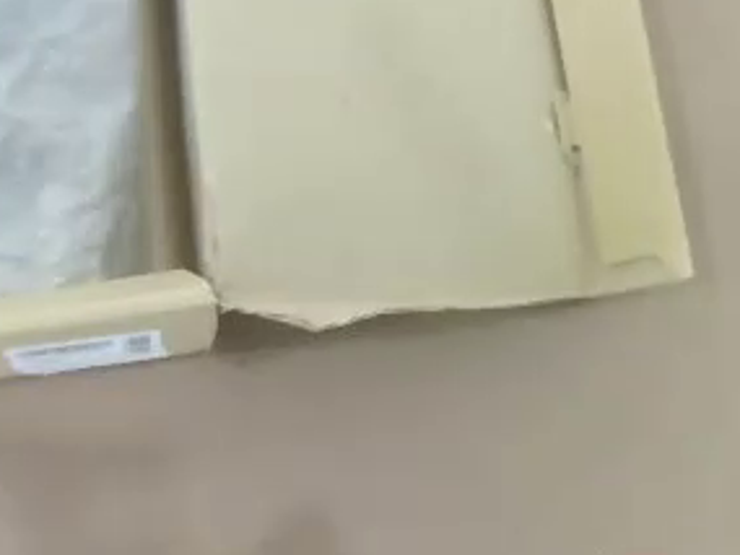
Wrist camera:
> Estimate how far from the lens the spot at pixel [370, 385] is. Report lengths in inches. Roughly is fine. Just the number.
15
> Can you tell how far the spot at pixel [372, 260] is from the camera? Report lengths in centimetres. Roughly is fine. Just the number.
31
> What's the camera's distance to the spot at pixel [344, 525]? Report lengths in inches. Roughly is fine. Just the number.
15
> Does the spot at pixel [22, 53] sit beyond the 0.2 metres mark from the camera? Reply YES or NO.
YES
